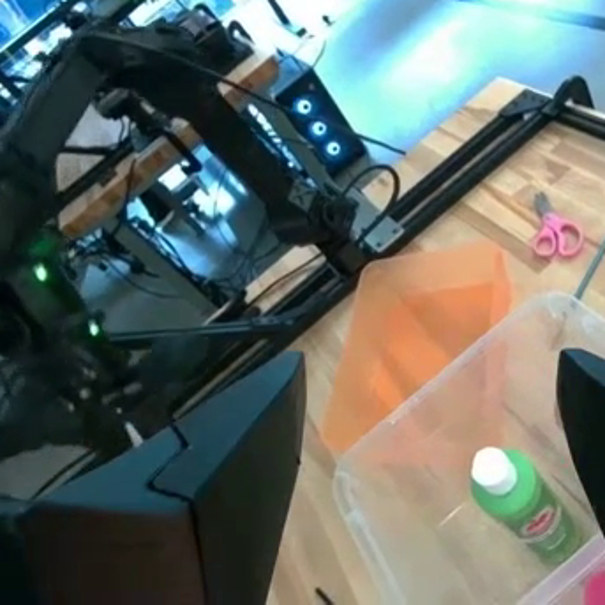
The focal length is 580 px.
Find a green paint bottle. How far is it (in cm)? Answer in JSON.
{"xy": [510, 491], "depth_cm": 39.9}
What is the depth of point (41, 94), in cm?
47.6
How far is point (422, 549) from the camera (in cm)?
55.9
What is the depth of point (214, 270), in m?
2.62
